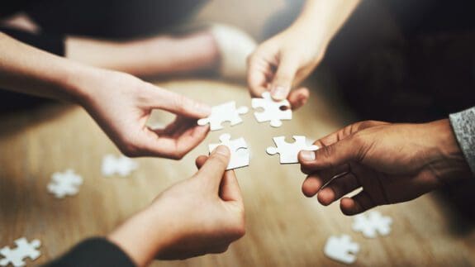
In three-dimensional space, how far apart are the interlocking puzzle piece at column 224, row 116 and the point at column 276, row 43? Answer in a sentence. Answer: The point at column 276, row 43 lies at a distance from the interlocking puzzle piece at column 224, row 116 of about 0.106 m.
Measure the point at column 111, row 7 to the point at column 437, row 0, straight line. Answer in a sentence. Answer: In the real scene, the point at column 111, row 7 and the point at column 437, row 0 are separated by 0.376 m, point to point.
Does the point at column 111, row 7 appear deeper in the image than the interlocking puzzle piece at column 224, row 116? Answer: Yes.
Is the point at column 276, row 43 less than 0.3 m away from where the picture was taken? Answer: No.
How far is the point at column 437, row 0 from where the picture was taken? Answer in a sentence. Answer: Measured from the camera, the point at column 437, row 0 is 0.769 m away.
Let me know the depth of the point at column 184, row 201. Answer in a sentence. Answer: The depth at the point at column 184, row 201 is 0.515 m.
